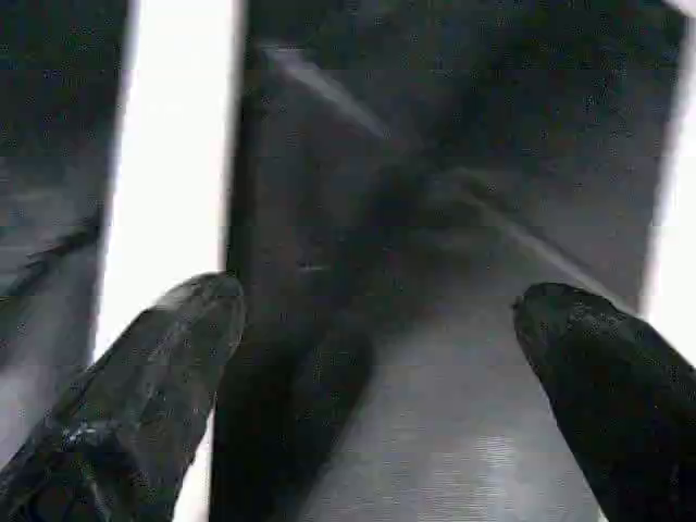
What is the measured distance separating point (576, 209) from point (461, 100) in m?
0.080

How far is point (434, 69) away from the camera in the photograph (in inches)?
8.72

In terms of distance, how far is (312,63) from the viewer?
0.195 m

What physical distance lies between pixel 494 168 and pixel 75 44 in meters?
0.184

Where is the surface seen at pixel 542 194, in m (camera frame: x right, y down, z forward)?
(0.095, -0.035, 0.209)

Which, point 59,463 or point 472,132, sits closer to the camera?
point 59,463

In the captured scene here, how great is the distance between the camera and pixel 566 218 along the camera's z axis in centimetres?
20.7

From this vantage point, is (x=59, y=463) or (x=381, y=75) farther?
(x=381, y=75)

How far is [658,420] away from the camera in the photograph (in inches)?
2.64

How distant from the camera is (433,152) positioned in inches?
7.74

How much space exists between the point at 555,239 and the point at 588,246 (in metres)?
0.020

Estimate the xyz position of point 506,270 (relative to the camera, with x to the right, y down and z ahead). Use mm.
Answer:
(67, 3, 182)

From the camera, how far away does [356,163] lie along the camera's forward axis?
0.180 m

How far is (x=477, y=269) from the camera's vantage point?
0.178 m

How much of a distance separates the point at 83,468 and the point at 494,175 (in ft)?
0.637

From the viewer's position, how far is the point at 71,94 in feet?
0.501

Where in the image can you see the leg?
(179, 143)
